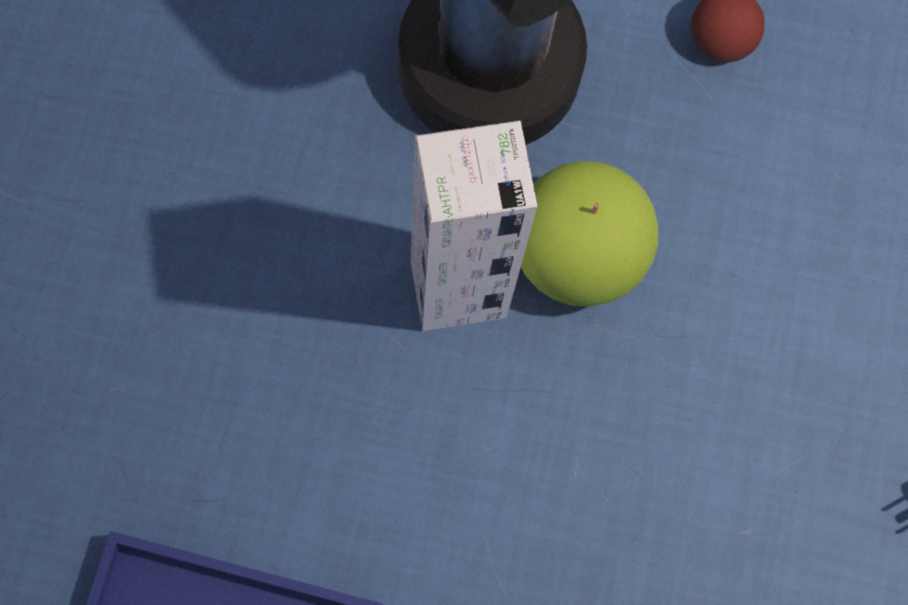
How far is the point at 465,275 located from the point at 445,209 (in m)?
0.09

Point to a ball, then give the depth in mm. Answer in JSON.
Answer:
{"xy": [727, 28], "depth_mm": 784}

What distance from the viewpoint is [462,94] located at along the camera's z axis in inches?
30.31

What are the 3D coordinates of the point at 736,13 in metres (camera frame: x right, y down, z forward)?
(0.150, -0.154, 0.784)

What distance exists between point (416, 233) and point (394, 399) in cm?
10.5

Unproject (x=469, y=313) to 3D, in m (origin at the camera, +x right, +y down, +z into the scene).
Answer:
(0.008, 0.006, 0.751)

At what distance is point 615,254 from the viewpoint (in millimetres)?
720

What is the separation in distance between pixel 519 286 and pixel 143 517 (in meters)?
0.23

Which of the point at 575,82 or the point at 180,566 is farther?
the point at 575,82

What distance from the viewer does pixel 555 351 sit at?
0.77m

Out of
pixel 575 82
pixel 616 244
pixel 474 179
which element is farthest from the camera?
pixel 575 82

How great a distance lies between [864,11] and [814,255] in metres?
0.15

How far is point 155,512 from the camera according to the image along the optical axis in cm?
73.9

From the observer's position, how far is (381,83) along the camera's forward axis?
80.8 centimetres

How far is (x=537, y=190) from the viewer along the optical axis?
0.73 meters

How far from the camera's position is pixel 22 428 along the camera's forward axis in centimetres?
74.8

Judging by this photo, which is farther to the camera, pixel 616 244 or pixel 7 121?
pixel 7 121

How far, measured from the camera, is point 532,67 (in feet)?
2.50
